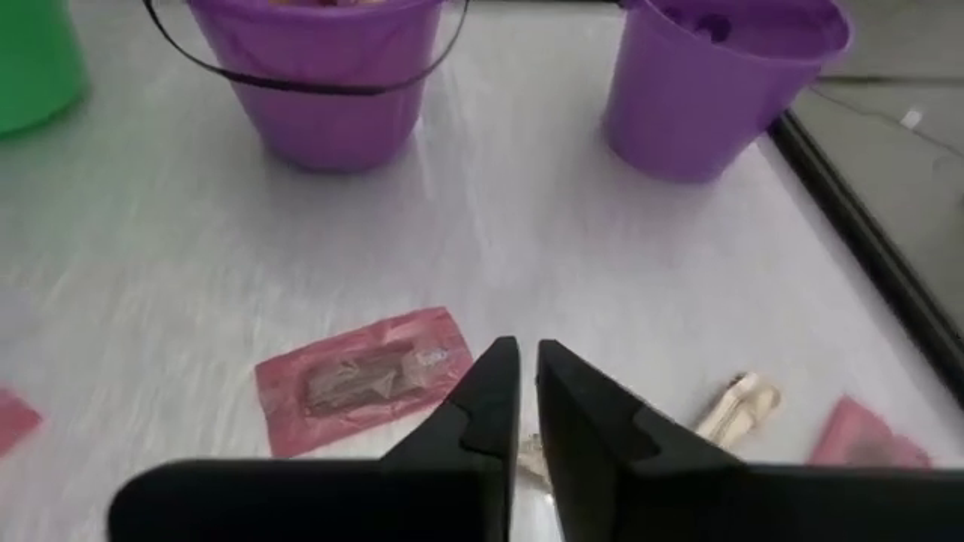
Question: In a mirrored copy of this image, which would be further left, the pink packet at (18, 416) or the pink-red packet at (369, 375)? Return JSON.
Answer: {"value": "the pink-red packet"}

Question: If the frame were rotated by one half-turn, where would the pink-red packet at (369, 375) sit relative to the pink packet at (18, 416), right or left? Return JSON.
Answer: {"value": "left"}

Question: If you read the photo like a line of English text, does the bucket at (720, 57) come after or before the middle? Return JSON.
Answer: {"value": "after"}

